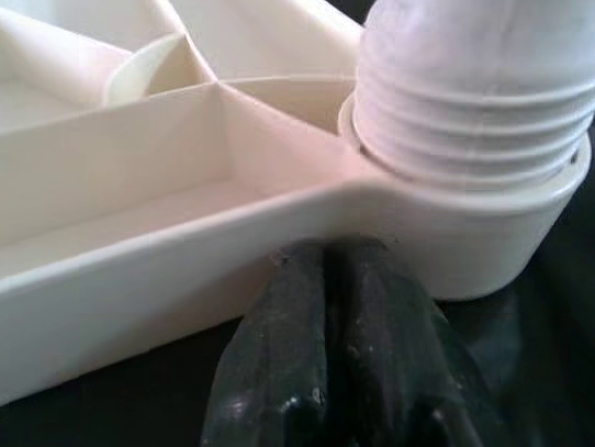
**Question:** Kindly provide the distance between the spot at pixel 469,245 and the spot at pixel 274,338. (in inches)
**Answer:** Roughly 1.8in

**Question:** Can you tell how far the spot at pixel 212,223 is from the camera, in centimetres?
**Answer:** Roughly 7.6cm

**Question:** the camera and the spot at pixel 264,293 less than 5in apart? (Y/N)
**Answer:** Y

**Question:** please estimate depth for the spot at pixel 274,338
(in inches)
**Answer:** Roughly 2.4in

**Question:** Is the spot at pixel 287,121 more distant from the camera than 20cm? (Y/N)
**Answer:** N

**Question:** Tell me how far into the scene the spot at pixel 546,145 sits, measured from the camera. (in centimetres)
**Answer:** Roughly 7.3cm

